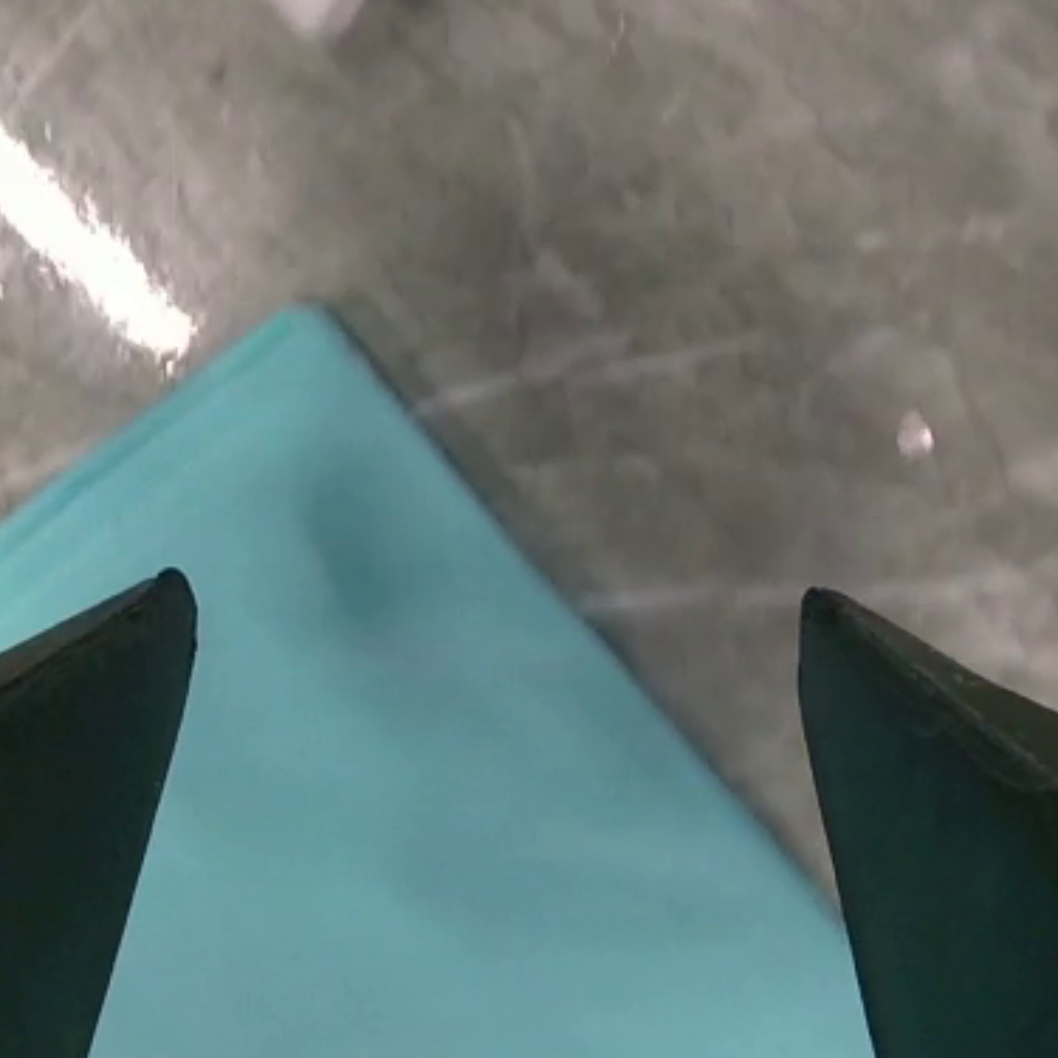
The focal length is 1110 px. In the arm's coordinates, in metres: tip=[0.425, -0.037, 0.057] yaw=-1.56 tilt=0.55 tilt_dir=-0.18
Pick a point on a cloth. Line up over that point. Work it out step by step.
Cloth: at (455, 907)
Going straight down, the gripper lands at: (473, 496)
Offset right in the picture ~ -0.004 m
Offset up in the picture ~ -0.089 m
Picture right, in the arm's axes = (cos(yaw), sin(yaw)) = (cos(-1.56), sin(-1.56)) = (0.011, -1.000)
Picture up, in the arm's axes = (-sin(yaw), cos(yaw)) = (1.000, 0.011)
Move = offset right * picture right + offset up * picture up = -0.004 * (0.011, -1.000) + (-0.089) * (1.000, 0.011) = (-0.089, 0.003) m
Goal = tip + move = (0.425, -0.037) + (-0.089, 0.003) = (0.336, -0.034) m
Length of the move = sqrt((-0.089)**2 + 0.003**2) = 0.089 m
Lined up before moving (within 0.02 m)? 0.089 >= 0.02, so no
